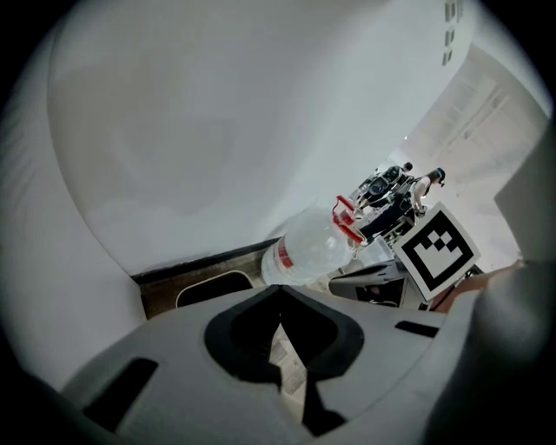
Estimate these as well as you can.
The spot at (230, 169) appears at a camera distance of 24.2cm.
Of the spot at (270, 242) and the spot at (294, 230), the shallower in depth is the spot at (294, 230).
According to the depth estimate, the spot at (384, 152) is 58.0cm from the camera.
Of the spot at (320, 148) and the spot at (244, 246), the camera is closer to the spot at (320, 148).
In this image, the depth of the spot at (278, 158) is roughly 28.6cm.
